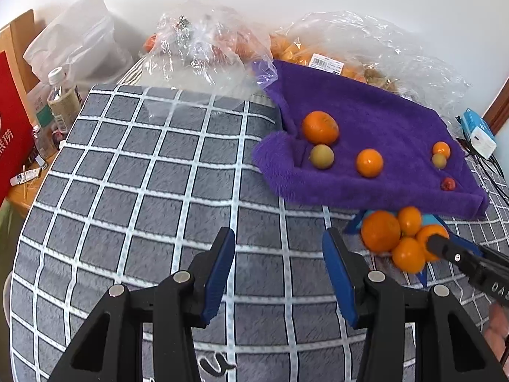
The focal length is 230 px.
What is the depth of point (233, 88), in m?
0.269
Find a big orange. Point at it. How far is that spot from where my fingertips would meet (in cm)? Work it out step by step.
Where the fingertips would meet: pixel (278, 235), depth: about 13.1 cm
Big orange: pixel (320, 129), depth: about 23.5 cm
Forward = object depth - fingertip depth = 23.5 - 13.1 = 10.4 cm
Right of the fingertips: about 4.4 cm
Down from the fingertips: about -8.3 cm
Total distance = sqrt(forward^2 + right^2 + down^2) = sqrt(10.4^2 + 4.4^2 + (-8.3)^2) = 14.0 cm
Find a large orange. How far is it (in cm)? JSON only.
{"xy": [380, 229], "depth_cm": 18.2}
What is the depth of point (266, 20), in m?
0.383
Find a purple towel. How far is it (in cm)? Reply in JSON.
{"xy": [372, 117], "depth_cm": 33.2}
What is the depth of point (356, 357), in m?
0.127
